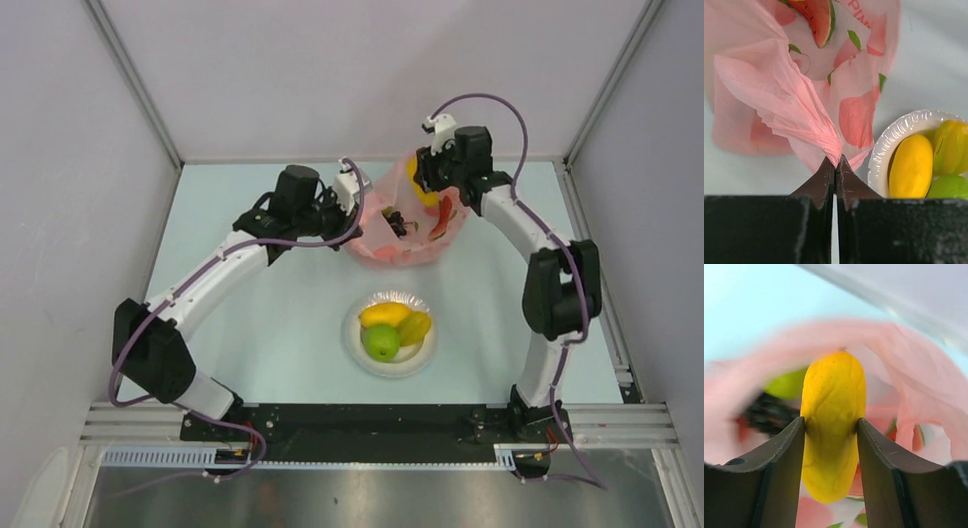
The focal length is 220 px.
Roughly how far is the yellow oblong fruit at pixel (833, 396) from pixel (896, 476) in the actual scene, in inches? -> 3.2 inches
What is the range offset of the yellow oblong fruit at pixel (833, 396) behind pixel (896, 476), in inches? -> 3.0 inches
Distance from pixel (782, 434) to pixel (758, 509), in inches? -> 1.9 inches
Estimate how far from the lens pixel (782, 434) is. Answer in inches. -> 4.4 inches
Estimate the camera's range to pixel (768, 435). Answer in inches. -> 12.3 inches
